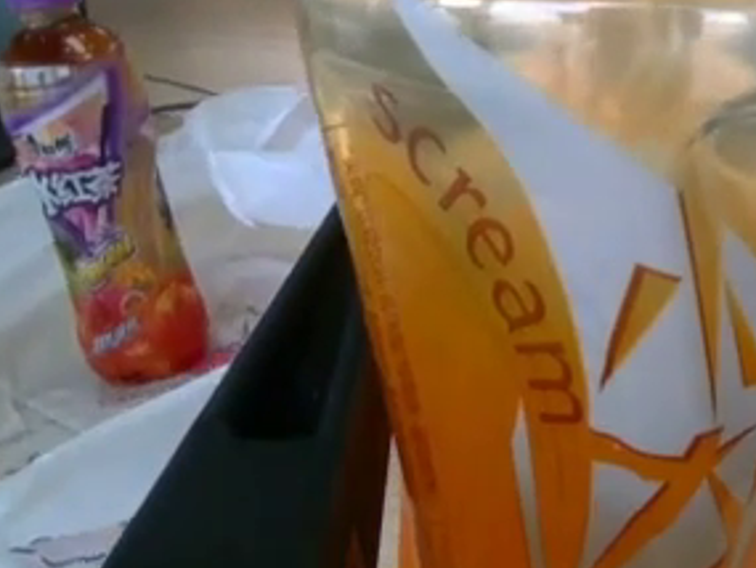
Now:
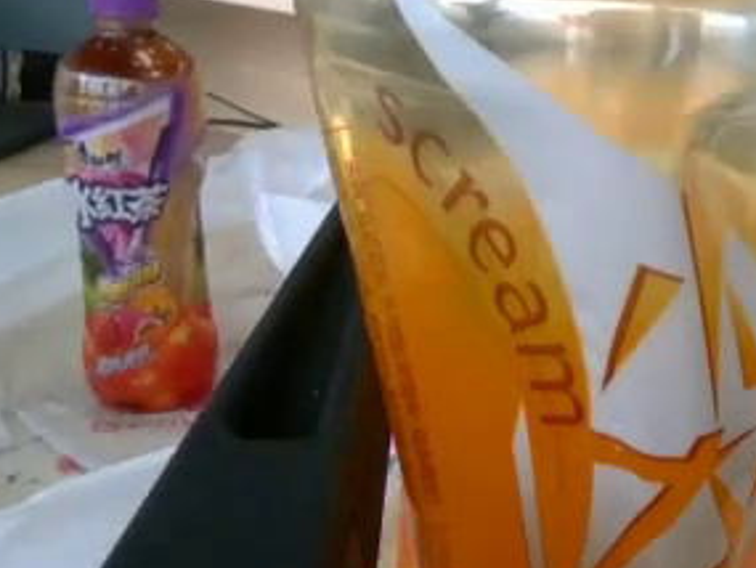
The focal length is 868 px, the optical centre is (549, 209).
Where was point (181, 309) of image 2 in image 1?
[161, 278]
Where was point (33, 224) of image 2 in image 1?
[9, 224]
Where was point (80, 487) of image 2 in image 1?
[86, 442]
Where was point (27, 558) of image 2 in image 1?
[46, 515]
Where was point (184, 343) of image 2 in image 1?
[170, 311]
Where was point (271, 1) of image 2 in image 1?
out of view
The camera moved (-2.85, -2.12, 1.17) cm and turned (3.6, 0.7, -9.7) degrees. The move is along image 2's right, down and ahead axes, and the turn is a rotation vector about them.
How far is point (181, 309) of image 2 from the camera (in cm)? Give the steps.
In image 1: (161, 278)
Lens distortion: small
Corrected for the turn = (161, 278) rotated by (-3.6, -0.7, 9.7) degrees = (136, 265)
Shift in x = 136 - 181 = -45 px
Pixels from centre = 136 - 549 = -413 px
Depth = (focal length * move right - pixels from centre * move ahead) / shift = (868 * (-2.85) - (-413) * 1.17) / (-45) = (-2473.8 - (-483.21)) / (-45) = -1990.59 / (-45) = 44.2 cm
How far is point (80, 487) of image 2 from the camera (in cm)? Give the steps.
In image 1: (86, 442)
Lens distortion: small
Corrected for the turn = (86, 442) rotated by (-3.6, -0.7, 9.7) degrees = (26, 418)
Shift in y = 418 - 487 = -69 px
Pixels from centre = 418 - 209 = 209 px
Depth = (focal length * move down - pixels from centre * move ahead) / shift = (868 * (-2.12) - 209 * 1.17) / (-69) = (-1840.16 - 244.53) / (-69) = -2084.69 / (-69) = 30.2 cm
